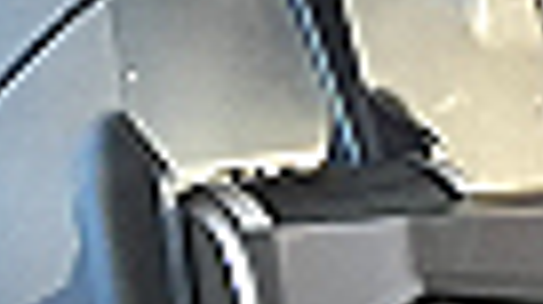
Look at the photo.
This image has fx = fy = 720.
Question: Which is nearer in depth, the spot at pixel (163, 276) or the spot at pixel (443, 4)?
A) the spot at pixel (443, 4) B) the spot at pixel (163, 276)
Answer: B

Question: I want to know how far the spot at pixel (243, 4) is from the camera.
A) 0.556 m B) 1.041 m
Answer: A

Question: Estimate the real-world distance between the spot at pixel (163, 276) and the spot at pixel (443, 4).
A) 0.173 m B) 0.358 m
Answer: B

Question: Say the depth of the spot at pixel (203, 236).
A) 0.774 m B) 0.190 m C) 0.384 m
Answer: C

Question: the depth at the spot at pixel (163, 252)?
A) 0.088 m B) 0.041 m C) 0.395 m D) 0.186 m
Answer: C

